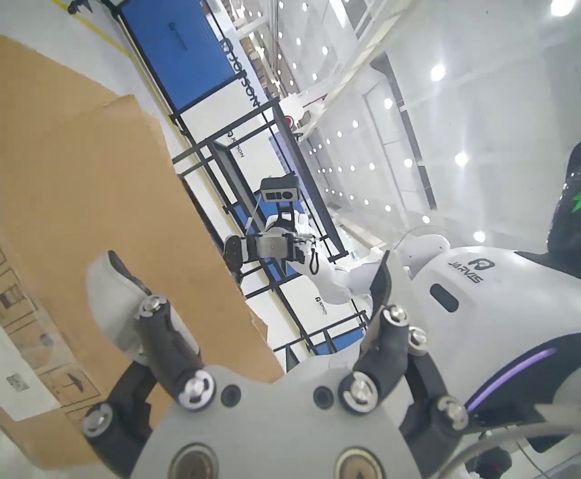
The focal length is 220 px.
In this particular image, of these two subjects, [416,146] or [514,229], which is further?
[416,146]

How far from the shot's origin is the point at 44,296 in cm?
13.0

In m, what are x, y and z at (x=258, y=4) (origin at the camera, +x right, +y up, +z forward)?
(-0.449, 5.590, 4.693)

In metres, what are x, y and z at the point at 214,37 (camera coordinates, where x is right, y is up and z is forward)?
(-0.759, 2.488, 2.480)

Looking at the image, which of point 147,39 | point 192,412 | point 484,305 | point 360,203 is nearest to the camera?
point 192,412

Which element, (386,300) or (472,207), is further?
(472,207)

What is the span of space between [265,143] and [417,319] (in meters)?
3.162

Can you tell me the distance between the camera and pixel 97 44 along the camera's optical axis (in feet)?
5.802

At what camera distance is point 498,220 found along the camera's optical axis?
11.710 feet

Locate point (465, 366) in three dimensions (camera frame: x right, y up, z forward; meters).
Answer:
(0.265, -0.174, 0.287)

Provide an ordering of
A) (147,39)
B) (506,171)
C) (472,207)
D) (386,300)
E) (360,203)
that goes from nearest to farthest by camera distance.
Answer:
(386,300)
(147,39)
(506,171)
(472,207)
(360,203)

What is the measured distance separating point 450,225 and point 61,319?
5844 millimetres

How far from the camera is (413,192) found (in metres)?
4.914

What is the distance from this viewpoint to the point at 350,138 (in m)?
5.742

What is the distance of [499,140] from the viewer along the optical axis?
3003 mm

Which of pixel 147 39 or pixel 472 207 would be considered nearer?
pixel 147 39

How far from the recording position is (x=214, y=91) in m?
2.699

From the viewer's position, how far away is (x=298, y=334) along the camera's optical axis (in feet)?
12.162

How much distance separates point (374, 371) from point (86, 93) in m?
0.356

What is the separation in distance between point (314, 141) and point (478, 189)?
4.260 meters

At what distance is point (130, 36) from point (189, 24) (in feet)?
2.494

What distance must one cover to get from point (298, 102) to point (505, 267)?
5.977 m

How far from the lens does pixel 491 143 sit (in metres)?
3.123
